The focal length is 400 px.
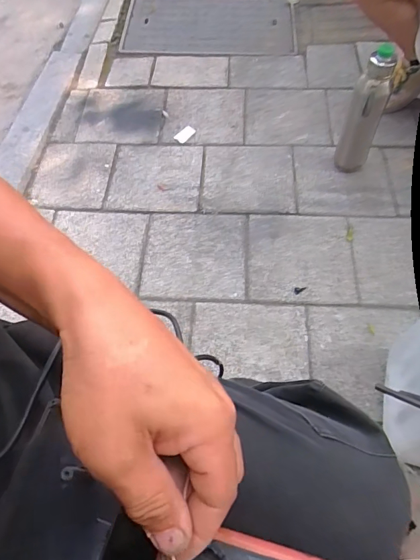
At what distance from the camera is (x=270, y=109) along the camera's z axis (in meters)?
1.198

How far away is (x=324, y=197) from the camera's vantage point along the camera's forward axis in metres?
1.023

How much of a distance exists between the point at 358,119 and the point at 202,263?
0.480 meters

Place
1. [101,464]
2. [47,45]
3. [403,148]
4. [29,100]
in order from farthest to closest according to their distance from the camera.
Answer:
[47,45], [29,100], [403,148], [101,464]

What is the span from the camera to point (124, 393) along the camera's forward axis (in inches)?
7.69

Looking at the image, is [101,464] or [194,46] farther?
[194,46]

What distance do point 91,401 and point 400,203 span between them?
1.002m

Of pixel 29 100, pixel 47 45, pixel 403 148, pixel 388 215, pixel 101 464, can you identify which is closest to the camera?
pixel 101 464

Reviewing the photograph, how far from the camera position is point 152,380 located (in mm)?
198

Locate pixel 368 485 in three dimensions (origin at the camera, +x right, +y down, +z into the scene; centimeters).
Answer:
(11.5, 15.0, 29.4)

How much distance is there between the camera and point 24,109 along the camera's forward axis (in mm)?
1215

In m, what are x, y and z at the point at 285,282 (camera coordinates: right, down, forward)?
(0.171, 0.005, 0.914)

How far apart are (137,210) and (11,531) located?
0.846 meters

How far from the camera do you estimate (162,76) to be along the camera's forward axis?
129.7cm

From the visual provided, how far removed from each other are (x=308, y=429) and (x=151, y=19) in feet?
5.217

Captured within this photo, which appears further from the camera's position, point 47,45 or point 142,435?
point 47,45

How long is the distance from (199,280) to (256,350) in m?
0.207

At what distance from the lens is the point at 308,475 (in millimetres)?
288

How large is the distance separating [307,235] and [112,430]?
0.840 m

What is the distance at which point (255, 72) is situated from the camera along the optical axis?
1292 millimetres

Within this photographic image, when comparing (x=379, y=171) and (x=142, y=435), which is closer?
(x=142, y=435)

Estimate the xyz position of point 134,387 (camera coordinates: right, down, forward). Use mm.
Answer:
(-37, 52, 196)

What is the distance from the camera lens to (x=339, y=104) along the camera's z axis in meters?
1.194
